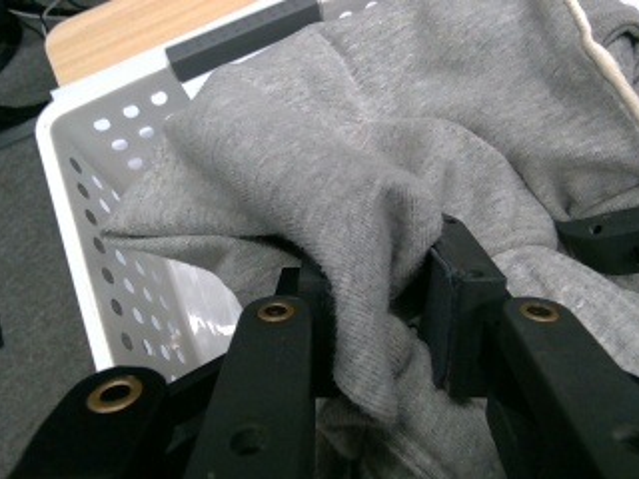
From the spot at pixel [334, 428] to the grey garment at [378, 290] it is one inch.
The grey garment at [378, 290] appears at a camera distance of three inches.
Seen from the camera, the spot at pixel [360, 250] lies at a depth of three inches.
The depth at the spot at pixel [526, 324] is three inches.
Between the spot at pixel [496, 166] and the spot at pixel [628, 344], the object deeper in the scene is the spot at pixel [496, 166].
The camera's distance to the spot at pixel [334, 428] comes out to three inches.
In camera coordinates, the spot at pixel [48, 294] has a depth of forty-three inches.
